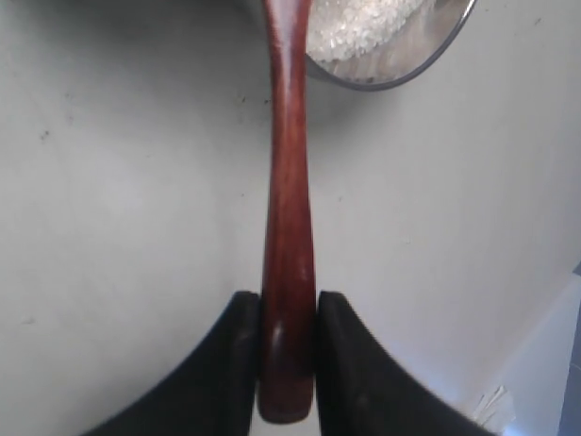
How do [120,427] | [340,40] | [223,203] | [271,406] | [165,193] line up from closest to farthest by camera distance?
[120,427], [271,406], [340,40], [165,193], [223,203]

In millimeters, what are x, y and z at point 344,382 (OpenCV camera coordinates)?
(9, 27, 78)

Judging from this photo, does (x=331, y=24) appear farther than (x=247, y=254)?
No

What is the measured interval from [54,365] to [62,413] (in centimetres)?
3.0

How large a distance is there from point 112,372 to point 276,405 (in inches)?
6.58

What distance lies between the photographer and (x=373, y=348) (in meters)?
0.089

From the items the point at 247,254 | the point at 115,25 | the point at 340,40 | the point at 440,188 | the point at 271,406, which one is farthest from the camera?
the point at 440,188

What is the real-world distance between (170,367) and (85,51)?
0.569 feet

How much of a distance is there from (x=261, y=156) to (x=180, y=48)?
7.2cm

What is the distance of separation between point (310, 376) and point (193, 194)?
14.5 cm

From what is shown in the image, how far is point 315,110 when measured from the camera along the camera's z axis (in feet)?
0.870

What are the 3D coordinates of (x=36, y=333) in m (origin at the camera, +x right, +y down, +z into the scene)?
(-0.113, 0.051, 0.211)

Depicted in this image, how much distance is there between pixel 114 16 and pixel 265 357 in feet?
0.483

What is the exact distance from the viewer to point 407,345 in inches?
17.60

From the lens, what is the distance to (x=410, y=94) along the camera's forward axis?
0.314 meters

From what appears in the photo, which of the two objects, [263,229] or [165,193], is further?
[263,229]

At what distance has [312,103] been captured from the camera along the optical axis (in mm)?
262

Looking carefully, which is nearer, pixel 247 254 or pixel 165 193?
pixel 165 193

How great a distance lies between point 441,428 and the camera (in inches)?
2.54

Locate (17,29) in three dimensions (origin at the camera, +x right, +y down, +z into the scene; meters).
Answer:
(-0.096, -0.066, 0.163)

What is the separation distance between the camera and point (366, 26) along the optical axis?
0.210 meters

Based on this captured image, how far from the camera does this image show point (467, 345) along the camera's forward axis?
54.1 cm

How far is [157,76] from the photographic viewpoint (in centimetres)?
20.1
